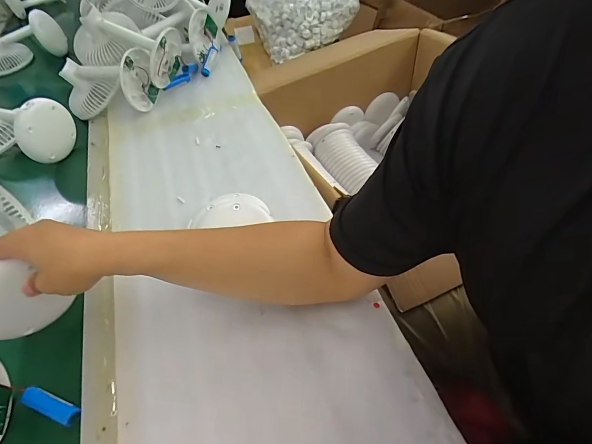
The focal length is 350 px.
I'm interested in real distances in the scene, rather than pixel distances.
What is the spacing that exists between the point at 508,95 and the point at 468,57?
0.111 ft

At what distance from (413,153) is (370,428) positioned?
0.799ft

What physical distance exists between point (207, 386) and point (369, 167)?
584 mm

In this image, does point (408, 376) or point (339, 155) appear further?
point (339, 155)

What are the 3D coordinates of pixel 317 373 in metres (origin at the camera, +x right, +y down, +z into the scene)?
(0.022, 0.152, 0.350)

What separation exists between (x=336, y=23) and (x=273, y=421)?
920 millimetres

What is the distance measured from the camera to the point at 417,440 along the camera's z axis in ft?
1.01

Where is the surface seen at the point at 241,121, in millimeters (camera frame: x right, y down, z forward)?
(-103, -189, 658)

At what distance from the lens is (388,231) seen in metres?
0.29

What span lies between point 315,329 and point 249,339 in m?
0.07

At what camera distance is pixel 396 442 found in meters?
0.31

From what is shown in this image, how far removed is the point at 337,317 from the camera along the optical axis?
0.39m

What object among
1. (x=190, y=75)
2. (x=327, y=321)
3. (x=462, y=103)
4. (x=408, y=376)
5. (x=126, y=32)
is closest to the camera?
(x=462, y=103)

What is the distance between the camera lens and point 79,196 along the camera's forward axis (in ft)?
2.26

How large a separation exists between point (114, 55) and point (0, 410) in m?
0.64

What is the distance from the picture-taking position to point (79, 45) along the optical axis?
0.69m

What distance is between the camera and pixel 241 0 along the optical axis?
103.7 centimetres

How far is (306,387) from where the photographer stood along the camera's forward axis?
34.2 cm

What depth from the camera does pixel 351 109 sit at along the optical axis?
0.90 metres

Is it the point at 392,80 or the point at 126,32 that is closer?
the point at 126,32

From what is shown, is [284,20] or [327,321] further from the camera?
[284,20]

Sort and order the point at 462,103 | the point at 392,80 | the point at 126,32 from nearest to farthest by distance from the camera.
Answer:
the point at 462,103
the point at 126,32
the point at 392,80

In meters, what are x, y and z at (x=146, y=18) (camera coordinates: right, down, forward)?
(-0.333, -0.453, 0.774)
